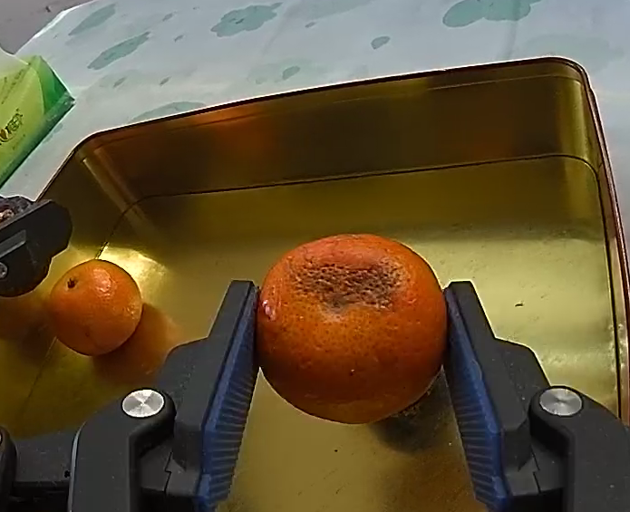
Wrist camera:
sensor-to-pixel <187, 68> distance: 39 cm.
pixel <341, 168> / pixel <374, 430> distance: 12 cm.
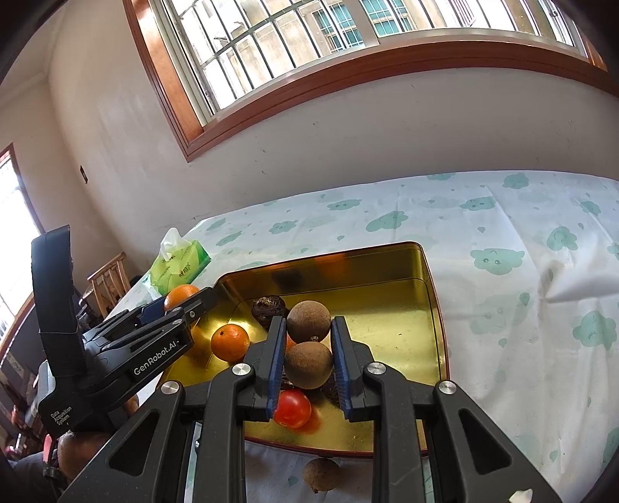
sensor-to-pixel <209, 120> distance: 80 cm.
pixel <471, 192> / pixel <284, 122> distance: 51 cm.
